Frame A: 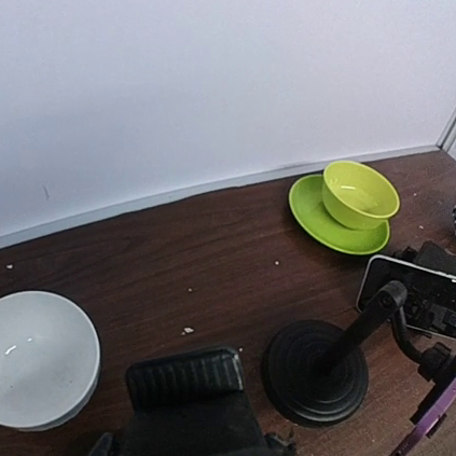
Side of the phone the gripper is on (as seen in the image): left
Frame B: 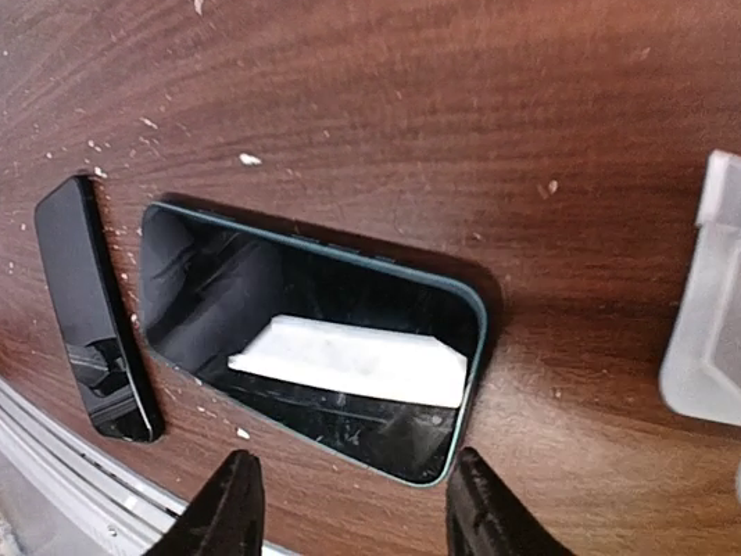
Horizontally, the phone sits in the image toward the left.
